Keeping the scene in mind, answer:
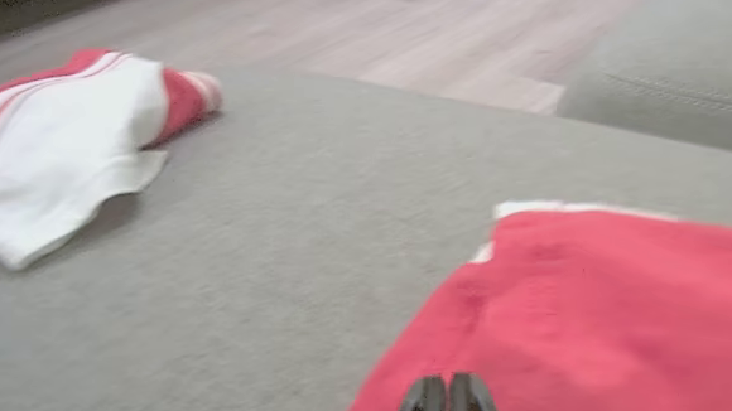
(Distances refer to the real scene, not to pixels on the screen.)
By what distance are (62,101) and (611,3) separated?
157.3 cm

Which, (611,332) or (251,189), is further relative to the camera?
(251,189)

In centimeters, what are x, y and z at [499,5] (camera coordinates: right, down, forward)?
(34.7, -51.3, 167.6)

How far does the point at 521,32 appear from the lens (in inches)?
59.30

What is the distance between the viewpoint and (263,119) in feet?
1.257

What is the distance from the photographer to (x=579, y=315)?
14.2 centimetres

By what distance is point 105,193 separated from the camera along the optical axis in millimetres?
289

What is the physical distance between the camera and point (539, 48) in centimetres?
141.5

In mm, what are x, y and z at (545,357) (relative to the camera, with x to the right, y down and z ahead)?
(40, 33, 134)

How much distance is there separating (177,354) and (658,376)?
0.157 meters

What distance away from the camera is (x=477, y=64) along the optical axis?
138.2 centimetres

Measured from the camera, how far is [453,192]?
0.926 feet

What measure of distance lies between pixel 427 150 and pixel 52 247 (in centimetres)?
17.5

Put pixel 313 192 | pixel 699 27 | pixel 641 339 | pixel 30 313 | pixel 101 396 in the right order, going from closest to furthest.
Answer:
pixel 641 339 < pixel 101 396 < pixel 30 313 < pixel 313 192 < pixel 699 27

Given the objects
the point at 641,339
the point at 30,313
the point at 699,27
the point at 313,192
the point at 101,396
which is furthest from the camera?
the point at 699,27

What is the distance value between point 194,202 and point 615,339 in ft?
0.714

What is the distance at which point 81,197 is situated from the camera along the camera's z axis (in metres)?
0.289

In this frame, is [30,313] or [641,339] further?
[30,313]

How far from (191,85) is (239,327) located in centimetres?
19.7

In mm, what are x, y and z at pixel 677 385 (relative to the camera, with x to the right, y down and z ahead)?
(67, 39, 127)

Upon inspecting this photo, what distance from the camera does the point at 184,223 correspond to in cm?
28.9

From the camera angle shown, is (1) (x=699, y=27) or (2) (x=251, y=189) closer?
(2) (x=251, y=189)

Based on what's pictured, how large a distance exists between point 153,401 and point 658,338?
153mm
